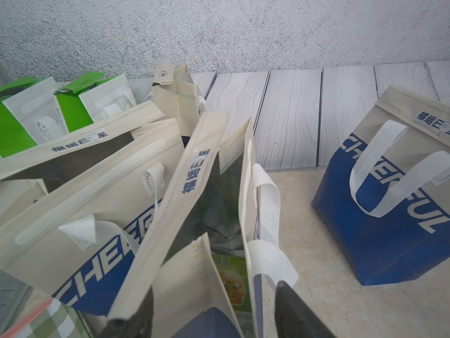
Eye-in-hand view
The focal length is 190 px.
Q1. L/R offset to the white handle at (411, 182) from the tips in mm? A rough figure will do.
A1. 262 mm to the right.

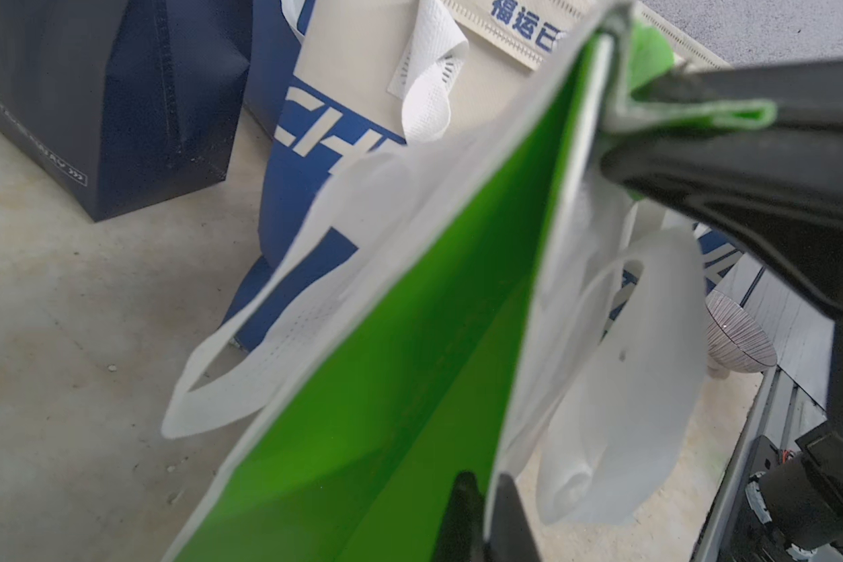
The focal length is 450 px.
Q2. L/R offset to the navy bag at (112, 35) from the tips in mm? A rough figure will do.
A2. 177 mm to the left.

